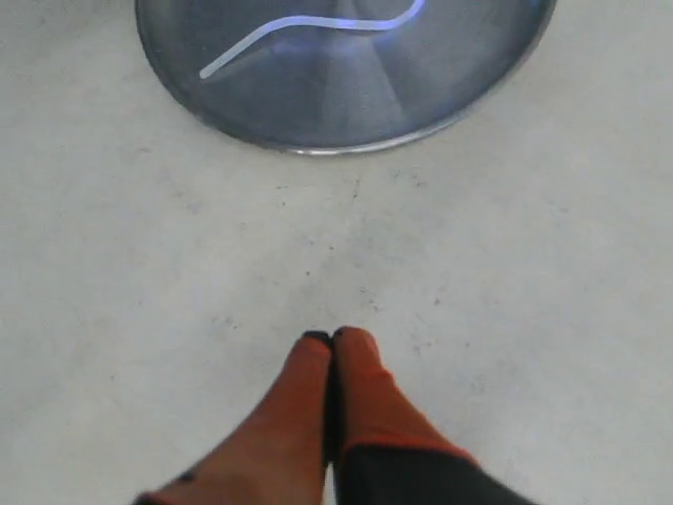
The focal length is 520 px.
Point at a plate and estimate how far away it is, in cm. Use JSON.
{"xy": [347, 106], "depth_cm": 31.0}
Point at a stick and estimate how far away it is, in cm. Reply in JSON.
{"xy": [315, 22], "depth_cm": 33.4}
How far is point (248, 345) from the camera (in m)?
0.275
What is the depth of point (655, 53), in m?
0.301
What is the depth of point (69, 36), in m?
0.359
